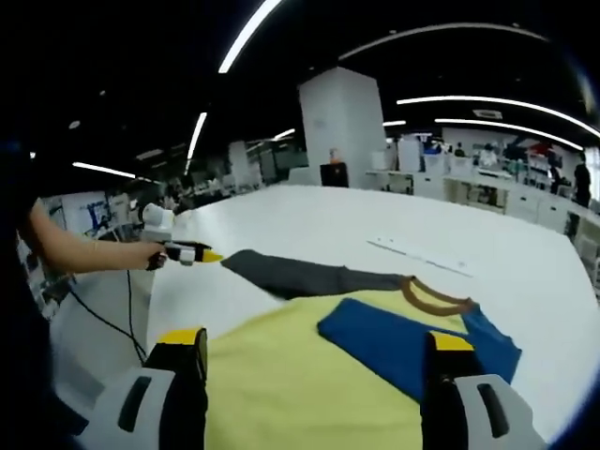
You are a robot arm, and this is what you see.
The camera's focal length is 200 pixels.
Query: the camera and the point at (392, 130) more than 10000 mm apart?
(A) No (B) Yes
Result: (A)
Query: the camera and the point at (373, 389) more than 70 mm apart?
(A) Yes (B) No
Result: (A)
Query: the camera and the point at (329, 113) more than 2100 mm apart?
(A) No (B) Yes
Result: (B)
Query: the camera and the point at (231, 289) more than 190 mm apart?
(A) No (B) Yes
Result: (B)
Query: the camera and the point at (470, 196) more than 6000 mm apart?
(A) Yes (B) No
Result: (B)
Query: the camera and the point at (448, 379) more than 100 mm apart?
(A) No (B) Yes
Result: (A)
